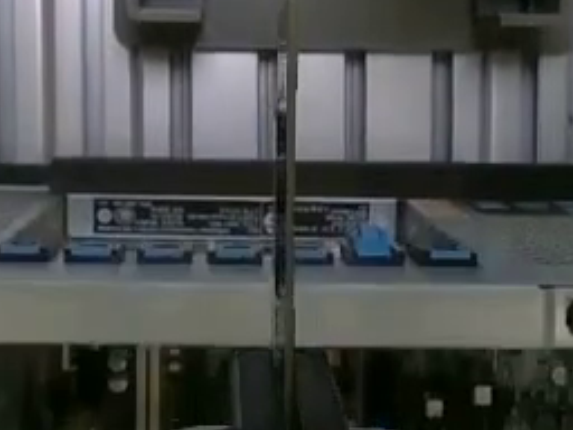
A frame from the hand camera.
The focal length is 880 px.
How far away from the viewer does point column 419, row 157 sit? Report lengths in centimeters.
About 40.7 centimeters.
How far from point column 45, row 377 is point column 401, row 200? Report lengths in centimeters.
About 16.9 centimeters.
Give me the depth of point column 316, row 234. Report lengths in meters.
About 0.383 meters.
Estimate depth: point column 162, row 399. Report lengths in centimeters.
About 38.2 centimeters.
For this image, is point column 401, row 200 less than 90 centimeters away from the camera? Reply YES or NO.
YES.
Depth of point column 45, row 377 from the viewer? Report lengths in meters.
About 0.375 meters.
